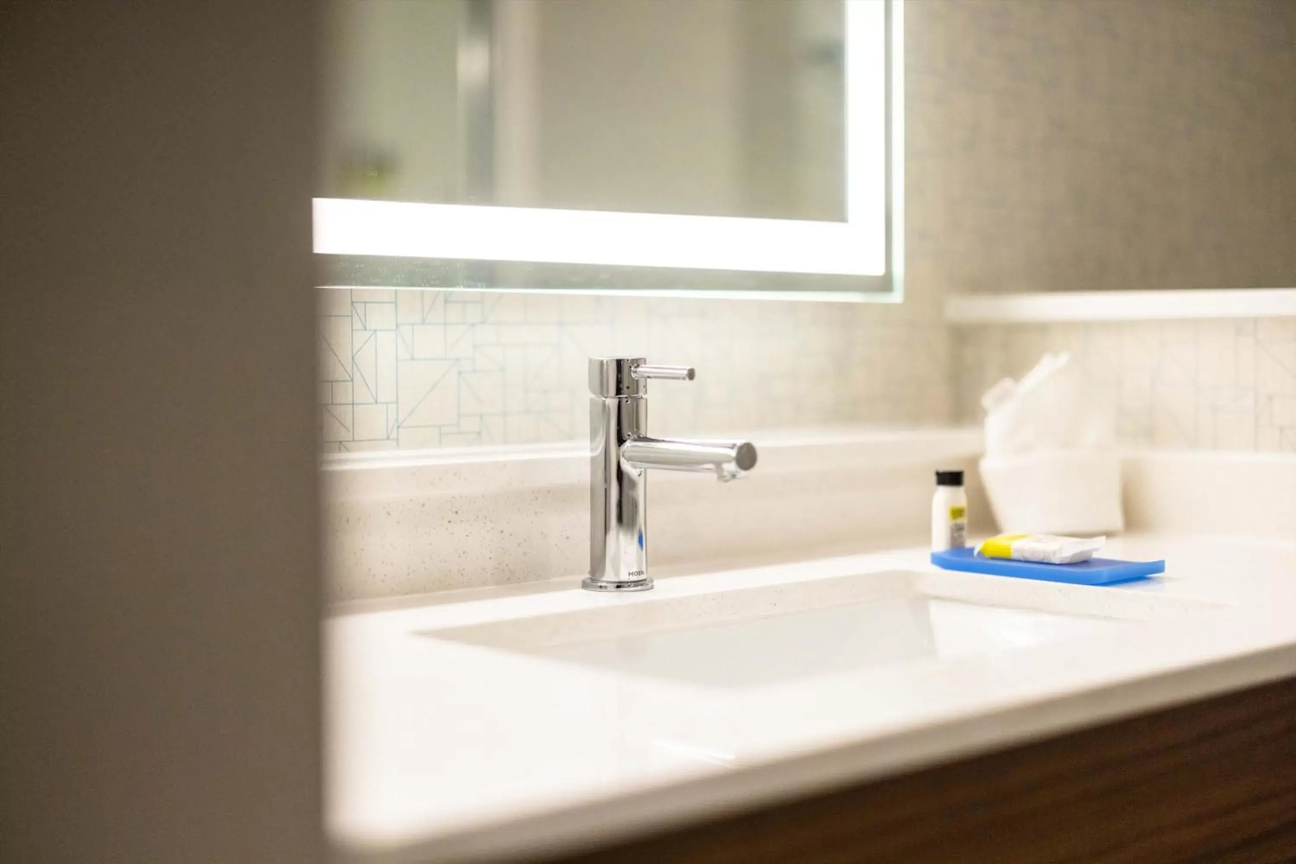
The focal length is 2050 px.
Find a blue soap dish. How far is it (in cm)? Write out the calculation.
Pixel: (1049, 570)
Edge pixels: (932, 562), (1163, 570)
Span in pixels = sqrt((1163 - 932)^2 + (570 - 562)^2) = 231 px
Physical span ≈ 17.2 cm
Depth = focal length * physical span / span in pixels = 2050 * 17.2 / 231 = 152.6 cm
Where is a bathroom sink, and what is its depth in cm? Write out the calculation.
Pixel: (811, 628)
Edge pixels: (428, 633), (1174, 608)
Span in pixels = sqrt((1174 - 428)^2 + (633 - 608)^2) = 746 px
Physical span ≈ 54.9 cm
Depth = focal length * physical span / span in pixels = 2050 * 54.9 / 746 = 150.9 cm
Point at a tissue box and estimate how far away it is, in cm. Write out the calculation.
Pixel: (1055, 492)
Edge pixels: (985, 488), (1120, 495)
Span in pixels = sqrt((1120 - 985)^2 + (495 - 488)^2) = 135 px
Physical span ≈ 11.5 cm
Depth = focal length * physical span / span in pixels = 2050 * 11.5 / 135 = 174.6 cm
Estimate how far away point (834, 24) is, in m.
1.792
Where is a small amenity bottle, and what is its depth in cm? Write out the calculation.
Pixel: (949, 512)
Edge pixels: (946, 551), (950, 471)
Span in pixels = sqrt((950 - 946)^2 + (551 - 471)^2) = 80 px
Physical span ≈ 6.3 cm
Depth = focal length * physical span / span in pixels = 2050 * 6.3 / 80 = 161.4 cm
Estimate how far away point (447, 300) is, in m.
1.546
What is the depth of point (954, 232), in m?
1.899
